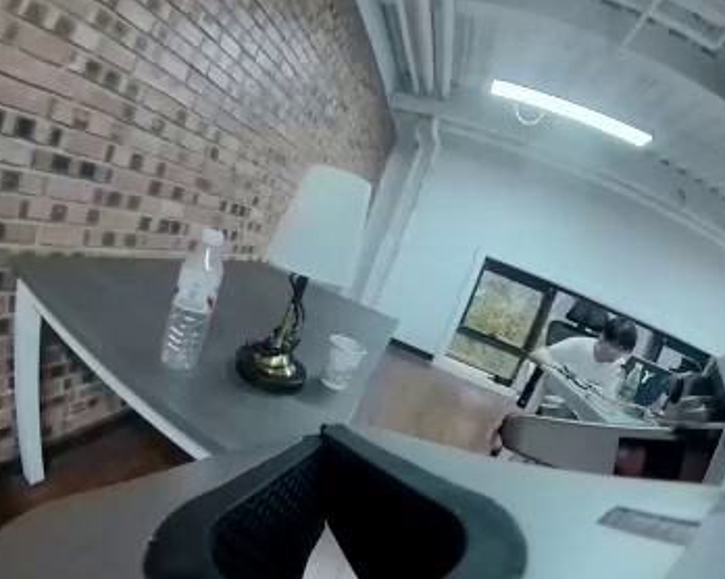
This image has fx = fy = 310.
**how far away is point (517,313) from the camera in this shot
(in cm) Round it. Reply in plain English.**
Point (517,313) is at a depth of 341 cm.

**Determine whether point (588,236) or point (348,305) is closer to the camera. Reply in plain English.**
Of point (588,236) and point (348,305), the shallower in depth is point (348,305).

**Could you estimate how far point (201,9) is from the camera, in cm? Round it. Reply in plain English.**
In camera coordinates, point (201,9) has a depth of 63 cm.

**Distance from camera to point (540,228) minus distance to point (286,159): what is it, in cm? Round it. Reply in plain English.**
Depth-wise, point (540,228) exceeds point (286,159) by 170 cm.

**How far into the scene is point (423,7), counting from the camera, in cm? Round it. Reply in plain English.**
Along the camera's viewing axis, point (423,7) is 146 cm out.

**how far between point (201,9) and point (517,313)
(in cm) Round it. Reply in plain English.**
The vector from point (201,9) to point (517,313) has a length of 369 cm.

